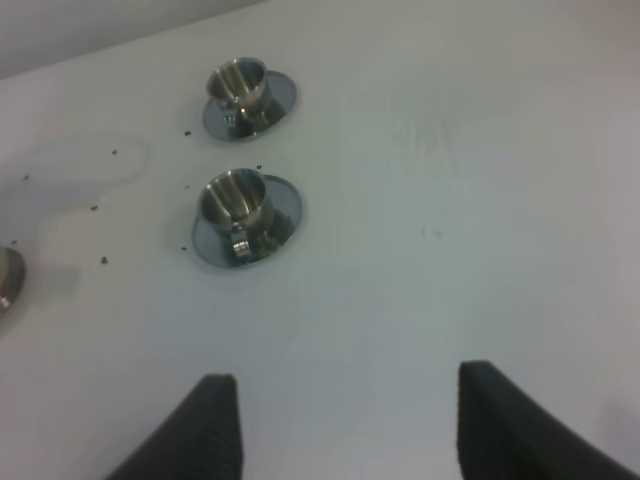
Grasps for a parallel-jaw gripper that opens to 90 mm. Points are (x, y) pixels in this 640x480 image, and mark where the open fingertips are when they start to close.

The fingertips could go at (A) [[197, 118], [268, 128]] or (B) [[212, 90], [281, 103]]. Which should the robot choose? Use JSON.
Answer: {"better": "B", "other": "slips"}

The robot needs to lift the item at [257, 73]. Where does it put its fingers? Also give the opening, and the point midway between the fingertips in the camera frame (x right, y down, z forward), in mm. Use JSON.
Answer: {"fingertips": [[201, 106], [289, 87]], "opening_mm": 86, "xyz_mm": [-67, -136, 562]}

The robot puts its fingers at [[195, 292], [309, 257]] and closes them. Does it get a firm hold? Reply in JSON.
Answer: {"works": false, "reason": "misses"}

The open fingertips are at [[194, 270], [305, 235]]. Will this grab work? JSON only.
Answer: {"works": false, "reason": "slips"}

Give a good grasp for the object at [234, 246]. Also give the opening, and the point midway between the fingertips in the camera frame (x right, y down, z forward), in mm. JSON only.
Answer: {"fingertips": [[190, 234], [295, 197]], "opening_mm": 88, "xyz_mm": [-59, -22, 476]}

